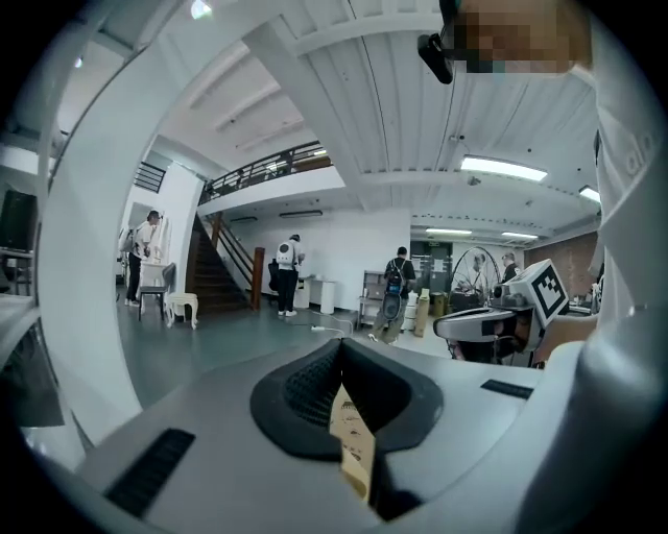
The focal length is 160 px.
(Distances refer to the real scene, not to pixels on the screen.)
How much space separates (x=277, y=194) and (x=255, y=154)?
381.7 centimetres

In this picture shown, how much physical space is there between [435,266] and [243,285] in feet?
21.010

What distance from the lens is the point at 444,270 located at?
505.8cm

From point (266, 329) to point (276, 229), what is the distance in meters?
3.016

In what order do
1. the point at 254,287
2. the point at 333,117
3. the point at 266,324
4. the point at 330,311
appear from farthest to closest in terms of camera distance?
1. the point at 330,311
2. the point at 254,287
3. the point at 266,324
4. the point at 333,117

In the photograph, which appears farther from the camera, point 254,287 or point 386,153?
point 254,287

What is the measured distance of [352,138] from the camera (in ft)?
5.651

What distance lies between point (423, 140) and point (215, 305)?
4.090m

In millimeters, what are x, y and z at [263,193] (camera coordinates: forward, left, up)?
(3126, 1599, 1544)

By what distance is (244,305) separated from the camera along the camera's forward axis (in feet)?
9.345

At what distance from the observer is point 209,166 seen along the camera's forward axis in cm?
430.1

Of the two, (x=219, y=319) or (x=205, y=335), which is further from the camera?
(x=219, y=319)

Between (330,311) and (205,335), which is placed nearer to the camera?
(205,335)

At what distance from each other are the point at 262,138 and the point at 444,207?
6365 mm

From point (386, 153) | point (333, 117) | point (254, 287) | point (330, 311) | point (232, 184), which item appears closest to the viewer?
point (333, 117)

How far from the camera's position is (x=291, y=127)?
420.6 cm

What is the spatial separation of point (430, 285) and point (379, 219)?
11.158ft

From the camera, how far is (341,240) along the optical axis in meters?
3.789

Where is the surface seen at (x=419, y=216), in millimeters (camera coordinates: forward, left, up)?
(3958, -2295, 1297)

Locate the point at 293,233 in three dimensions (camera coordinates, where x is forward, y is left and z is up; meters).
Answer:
(4.147, 1.146, 0.821)

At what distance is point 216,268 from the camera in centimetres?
296.5

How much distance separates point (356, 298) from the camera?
3.575 meters

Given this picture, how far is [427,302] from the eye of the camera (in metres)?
3.029
